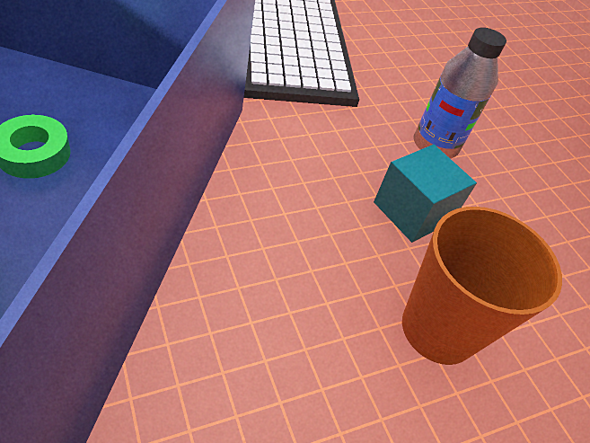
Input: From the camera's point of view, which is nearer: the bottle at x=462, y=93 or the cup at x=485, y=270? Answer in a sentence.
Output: The nearer one is the cup.
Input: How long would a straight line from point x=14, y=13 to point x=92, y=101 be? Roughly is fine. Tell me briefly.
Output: Roughly 12 centimeters.
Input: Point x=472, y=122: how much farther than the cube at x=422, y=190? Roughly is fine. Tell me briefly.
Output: Looks like 8 centimeters.
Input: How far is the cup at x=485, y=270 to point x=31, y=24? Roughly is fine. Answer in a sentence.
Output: My estimate is 49 centimeters.
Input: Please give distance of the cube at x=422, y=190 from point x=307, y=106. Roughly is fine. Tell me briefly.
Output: Estimated: 19 centimeters.
